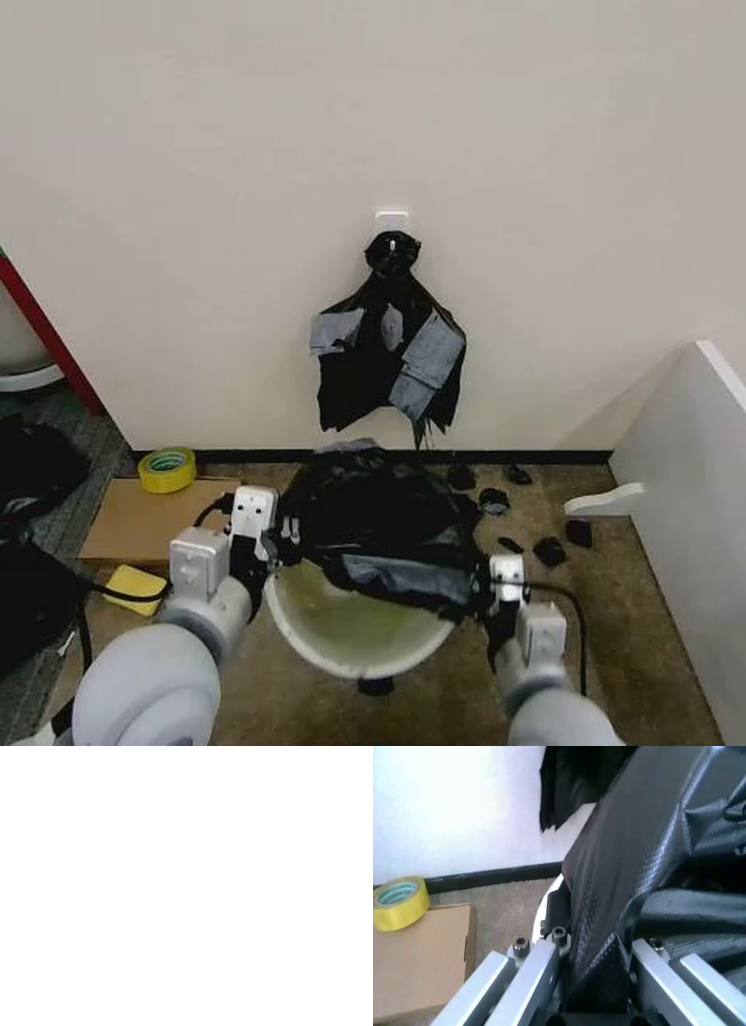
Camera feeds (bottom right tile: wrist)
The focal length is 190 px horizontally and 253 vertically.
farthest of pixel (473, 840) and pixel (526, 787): pixel (473, 840)
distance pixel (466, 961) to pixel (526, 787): 333 millimeters
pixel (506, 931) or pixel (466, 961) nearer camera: pixel (466, 961)
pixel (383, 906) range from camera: 426 millimeters
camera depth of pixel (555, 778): 326 millimeters
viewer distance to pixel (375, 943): 438 millimeters
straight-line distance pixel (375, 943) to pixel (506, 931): 302 millimeters
